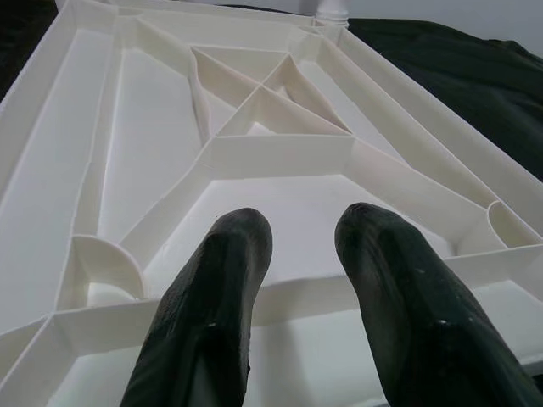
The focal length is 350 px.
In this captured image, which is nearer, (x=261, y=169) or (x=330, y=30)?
(x=261, y=169)

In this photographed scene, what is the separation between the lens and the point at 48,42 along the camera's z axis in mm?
246

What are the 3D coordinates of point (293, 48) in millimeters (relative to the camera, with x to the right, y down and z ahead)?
(21, -166, 370)

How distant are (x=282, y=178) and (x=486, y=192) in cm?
12.2

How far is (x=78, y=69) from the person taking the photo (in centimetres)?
25.1

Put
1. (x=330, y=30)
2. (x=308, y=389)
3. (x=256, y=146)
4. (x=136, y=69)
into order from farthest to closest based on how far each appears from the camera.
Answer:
(x=330, y=30) → (x=136, y=69) → (x=256, y=146) → (x=308, y=389)

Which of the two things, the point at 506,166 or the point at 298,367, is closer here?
the point at 298,367

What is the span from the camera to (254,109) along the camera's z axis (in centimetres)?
24.4

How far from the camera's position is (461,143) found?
24.7 centimetres

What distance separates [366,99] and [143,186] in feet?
0.676

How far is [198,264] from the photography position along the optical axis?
0.068 meters

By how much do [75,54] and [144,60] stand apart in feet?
0.168

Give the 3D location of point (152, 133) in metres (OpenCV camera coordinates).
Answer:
(-0.077, -0.043, 0.217)

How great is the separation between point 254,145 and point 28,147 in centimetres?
11.9

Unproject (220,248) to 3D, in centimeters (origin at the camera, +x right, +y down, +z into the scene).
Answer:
(-1.1, 1.0, 7.2)

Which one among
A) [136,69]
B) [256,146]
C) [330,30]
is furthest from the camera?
[330,30]

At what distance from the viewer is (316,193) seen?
211 mm

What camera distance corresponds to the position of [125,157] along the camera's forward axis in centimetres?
19.4

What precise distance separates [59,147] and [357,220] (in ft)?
0.561

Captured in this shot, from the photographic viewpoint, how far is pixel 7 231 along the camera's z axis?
0.442 feet

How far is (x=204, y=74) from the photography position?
27.6cm

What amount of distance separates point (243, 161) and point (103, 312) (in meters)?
0.114

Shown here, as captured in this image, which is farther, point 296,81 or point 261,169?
point 296,81
